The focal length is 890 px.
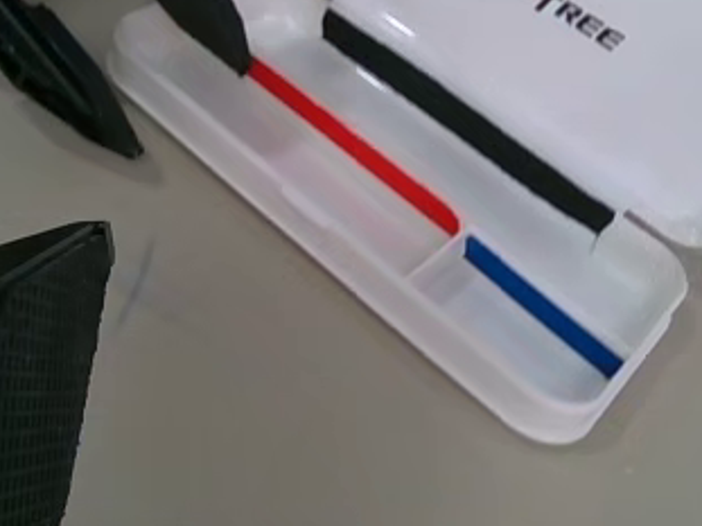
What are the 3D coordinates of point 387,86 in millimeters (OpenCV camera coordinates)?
(13, -63, 312)

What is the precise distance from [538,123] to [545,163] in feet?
0.044

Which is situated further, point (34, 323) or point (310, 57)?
point (310, 57)

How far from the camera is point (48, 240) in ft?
0.301

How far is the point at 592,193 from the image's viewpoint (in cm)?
28.3

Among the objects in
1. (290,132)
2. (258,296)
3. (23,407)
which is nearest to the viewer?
(23,407)

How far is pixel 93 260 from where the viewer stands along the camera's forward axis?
3.86 inches

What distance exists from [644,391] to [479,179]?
0.281ft

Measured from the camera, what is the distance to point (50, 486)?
8.5 cm

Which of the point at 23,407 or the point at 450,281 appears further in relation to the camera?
the point at 450,281

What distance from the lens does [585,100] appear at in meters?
0.279

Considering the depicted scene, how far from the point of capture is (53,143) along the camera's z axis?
0.859 ft

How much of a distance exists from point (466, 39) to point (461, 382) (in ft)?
0.387

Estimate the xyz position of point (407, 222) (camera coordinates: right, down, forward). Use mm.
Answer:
(18, -13, 279)

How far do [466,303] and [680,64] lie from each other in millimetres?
97

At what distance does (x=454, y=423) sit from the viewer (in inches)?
9.22

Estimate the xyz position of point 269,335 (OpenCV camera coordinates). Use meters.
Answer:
(-0.021, 0.018, 0.236)

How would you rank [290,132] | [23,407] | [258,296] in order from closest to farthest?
[23,407]
[258,296]
[290,132]

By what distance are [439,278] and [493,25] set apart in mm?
88

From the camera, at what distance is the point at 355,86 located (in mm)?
309

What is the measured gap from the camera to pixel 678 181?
0.270 metres

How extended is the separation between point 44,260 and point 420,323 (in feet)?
0.548

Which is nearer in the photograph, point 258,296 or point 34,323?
point 34,323
